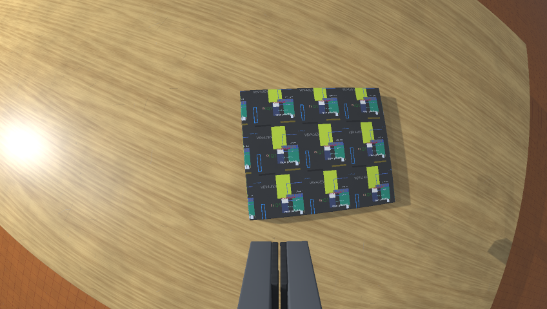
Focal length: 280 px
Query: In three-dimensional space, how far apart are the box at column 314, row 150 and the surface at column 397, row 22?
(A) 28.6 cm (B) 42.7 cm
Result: A
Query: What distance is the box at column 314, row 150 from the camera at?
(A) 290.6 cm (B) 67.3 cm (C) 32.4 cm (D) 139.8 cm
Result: C
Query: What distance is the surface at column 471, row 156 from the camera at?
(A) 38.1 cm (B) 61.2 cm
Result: A
